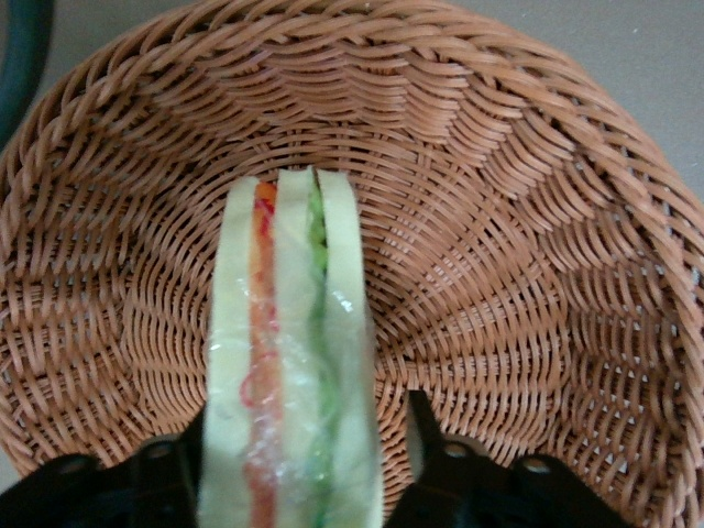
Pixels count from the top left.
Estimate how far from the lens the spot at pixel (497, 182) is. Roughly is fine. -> It's roughly 0.16 metres from the lens.
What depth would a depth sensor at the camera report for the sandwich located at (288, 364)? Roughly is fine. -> Depth: 0.13 metres.
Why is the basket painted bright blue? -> It isn't blue; it's brown.
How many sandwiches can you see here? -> Just one.
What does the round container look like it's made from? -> Woven wicker or rattan.
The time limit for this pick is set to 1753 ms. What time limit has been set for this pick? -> The time limit for this pick is 1753 ms.
